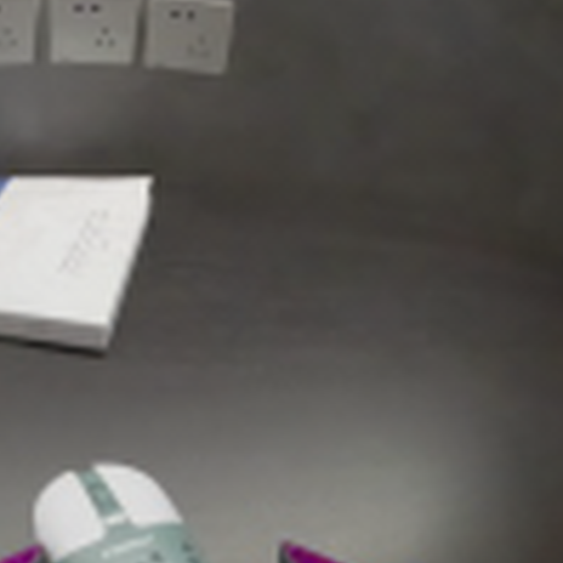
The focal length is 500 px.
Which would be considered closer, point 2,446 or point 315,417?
point 2,446

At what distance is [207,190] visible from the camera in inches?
23.04

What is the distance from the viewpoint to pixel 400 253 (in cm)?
58.6

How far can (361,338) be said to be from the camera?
394 mm

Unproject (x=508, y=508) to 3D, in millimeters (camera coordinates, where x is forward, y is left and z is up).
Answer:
(268, -154, -131)

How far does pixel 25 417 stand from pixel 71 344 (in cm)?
6.9

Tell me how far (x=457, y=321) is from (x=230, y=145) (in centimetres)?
31.6

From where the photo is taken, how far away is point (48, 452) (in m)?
0.22

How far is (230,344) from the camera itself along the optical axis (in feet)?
1.11

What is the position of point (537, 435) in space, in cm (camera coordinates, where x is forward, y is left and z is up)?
(34.6, -21.3, -10.8)

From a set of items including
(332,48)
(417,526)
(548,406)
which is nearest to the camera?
(417,526)

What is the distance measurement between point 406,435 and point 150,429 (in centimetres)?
16.3

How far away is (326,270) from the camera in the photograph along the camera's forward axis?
1.589 ft

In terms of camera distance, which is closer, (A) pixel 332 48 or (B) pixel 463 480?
(B) pixel 463 480

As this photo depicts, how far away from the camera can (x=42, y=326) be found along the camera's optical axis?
0.28 metres

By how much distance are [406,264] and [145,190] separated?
0.30 metres

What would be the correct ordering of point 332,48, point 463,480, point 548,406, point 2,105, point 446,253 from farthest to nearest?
point 446,253
point 332,48
point 2,105
point 548,406
point 463,480

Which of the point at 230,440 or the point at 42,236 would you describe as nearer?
the point at 230,440

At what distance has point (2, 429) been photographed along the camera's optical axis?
0.724ft

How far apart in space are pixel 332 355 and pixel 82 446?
194 millimetres

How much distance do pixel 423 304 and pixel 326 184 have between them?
0.741 ft

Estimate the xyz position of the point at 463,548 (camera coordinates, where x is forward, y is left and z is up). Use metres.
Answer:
(0.233, -0.110, -0.137)

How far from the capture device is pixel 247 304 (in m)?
0.39
